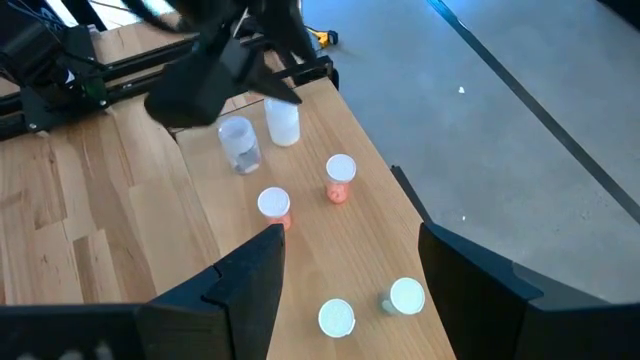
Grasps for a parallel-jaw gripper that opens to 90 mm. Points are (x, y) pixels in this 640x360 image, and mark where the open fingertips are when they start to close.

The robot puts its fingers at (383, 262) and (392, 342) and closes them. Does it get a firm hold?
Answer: Yes

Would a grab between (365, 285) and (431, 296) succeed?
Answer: Yes

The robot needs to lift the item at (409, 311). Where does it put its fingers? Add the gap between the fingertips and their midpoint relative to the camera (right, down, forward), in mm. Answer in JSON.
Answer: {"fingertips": [[387, 271], [408, 329]], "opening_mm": 47, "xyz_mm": [59, 99, 268]}

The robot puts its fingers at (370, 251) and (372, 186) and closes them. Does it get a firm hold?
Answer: No

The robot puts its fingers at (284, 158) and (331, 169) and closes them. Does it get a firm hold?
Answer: No

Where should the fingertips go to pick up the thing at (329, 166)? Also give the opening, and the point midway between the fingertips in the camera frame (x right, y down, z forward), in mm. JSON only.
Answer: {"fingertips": [[314, 177], [362, 186]], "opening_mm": 47, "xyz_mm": [11, 2, 312]}

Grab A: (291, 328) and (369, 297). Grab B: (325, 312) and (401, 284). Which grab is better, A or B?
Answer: A

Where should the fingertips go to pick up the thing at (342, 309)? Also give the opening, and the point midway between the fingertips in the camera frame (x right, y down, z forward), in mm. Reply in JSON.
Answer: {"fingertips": [[322, 291], [345, 349]], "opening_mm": 47, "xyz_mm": [6, 113, 261]}

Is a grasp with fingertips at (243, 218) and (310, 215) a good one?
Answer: Yes

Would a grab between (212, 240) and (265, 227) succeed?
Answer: No

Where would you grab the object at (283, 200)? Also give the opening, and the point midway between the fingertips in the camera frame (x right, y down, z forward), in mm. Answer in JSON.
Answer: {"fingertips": [[251, 220], [301, 206]], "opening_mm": 48, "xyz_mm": [-46, 31, 297]}

